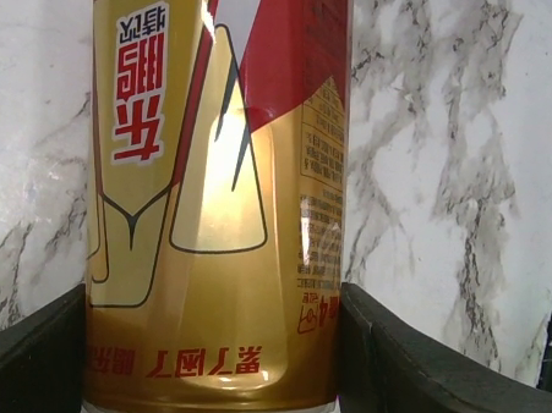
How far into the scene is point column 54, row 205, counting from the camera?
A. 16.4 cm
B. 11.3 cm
A. 16.4 cm
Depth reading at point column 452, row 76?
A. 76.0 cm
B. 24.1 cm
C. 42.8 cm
B. 24.1 cm
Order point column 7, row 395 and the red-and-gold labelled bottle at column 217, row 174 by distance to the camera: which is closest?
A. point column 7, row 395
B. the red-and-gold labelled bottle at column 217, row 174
A. point column 7, row 395
